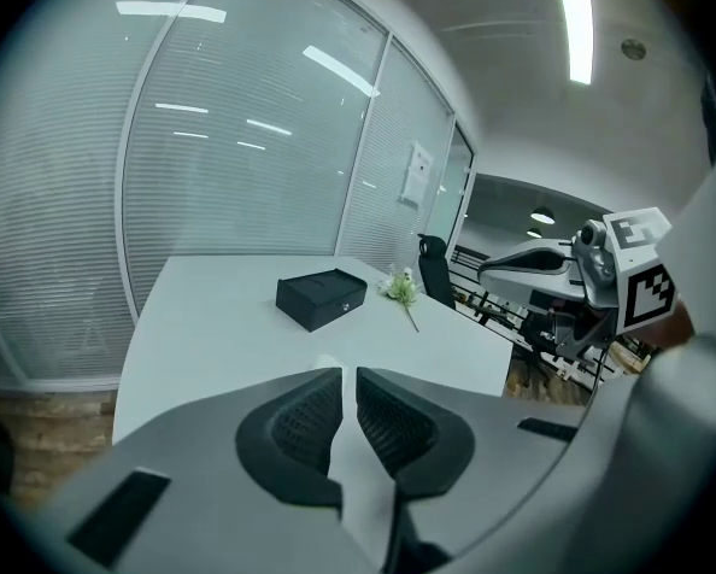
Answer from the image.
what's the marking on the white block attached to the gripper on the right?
It has black-and-white square fiducial-style markers on its faces.

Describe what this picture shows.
A wrist or hand-held gripper view of a white table in an office, with a black box and a small flower sprig on it and a second gripper off to the right.

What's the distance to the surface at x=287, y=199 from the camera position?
33.0 inches

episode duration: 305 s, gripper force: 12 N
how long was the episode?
The episode lasted 305 s.

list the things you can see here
A white table, a black box, a flower sprig, two grippers, a black office chair, glass partitions, a paper on the glass, and ceiling and pendant lights.

